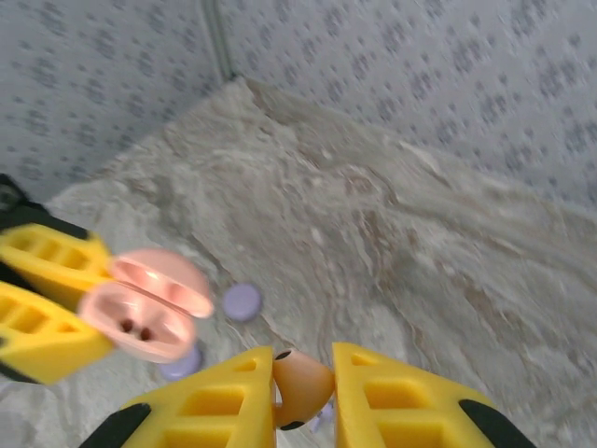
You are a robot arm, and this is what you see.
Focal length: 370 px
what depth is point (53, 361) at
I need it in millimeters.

It's 148 mm away.

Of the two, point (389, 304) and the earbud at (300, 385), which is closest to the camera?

the earbud at (300, 385)

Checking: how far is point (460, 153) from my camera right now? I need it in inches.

24.3 in or so.

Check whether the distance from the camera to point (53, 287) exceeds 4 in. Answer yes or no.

yes

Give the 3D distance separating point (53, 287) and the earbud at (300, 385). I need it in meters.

They're about 0.142 m apart.

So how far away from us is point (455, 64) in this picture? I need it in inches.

The depth is 20.7 in.

